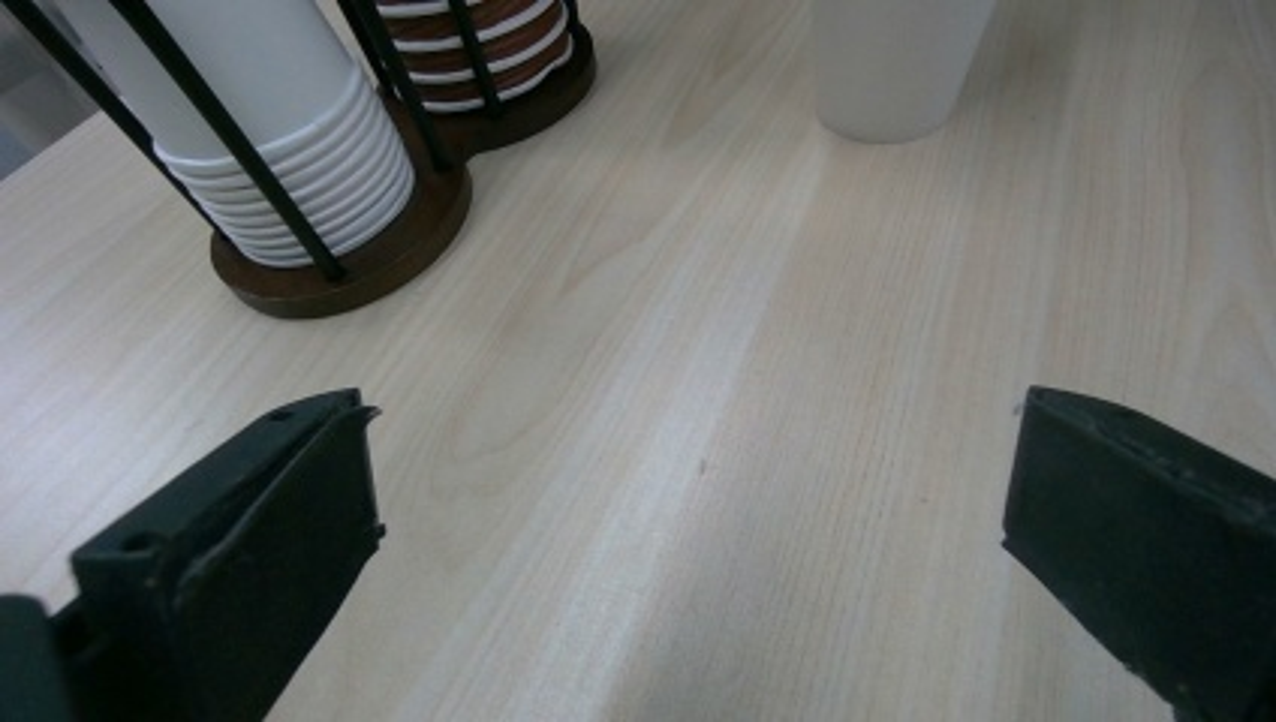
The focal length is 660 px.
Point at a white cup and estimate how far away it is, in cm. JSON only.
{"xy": [898, 46], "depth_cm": 22.0}
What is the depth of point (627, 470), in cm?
18.7
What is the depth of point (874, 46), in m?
0.223
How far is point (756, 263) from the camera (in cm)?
22.7
